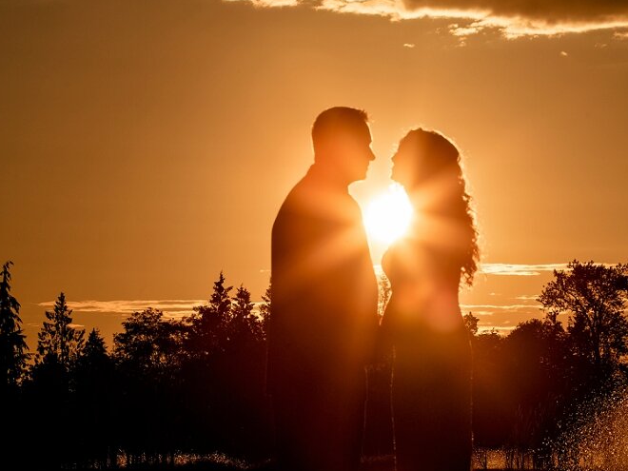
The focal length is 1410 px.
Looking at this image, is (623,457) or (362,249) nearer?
(362,249)

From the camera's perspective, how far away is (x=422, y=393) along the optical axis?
11.1 m

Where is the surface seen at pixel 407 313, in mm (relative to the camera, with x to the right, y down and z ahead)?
(740, 617, 11093)

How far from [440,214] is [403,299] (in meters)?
0.73

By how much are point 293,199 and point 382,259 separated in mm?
846

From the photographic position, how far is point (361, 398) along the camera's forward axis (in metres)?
10.7

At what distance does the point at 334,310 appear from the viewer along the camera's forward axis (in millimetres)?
10753

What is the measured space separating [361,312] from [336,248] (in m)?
0.53

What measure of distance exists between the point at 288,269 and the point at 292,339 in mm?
555

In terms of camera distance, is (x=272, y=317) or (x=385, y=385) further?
(x=385, y=385)

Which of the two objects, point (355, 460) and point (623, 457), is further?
point (623, 457)

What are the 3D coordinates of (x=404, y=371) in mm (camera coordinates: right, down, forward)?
(720, 1080, 11126)

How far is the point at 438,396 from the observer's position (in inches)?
437

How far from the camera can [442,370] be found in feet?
36.3

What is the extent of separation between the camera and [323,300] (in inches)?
423

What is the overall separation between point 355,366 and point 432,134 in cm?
192

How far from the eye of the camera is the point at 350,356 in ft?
35.3

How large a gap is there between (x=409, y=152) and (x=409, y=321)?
1326 mm

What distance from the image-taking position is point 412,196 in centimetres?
1112

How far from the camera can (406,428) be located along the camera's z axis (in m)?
11.2

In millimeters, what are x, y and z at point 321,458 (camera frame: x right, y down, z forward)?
(54, 1701, 10744)
